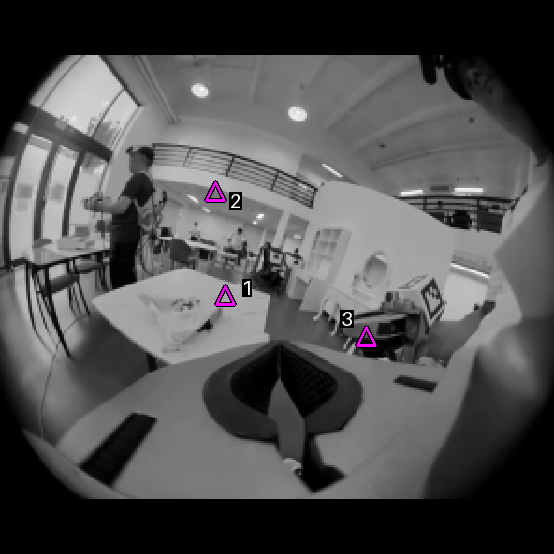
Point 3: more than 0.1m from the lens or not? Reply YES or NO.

YES.

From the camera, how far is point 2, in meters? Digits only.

3.78

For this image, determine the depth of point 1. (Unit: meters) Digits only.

0.73

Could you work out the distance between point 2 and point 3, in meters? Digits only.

5.23

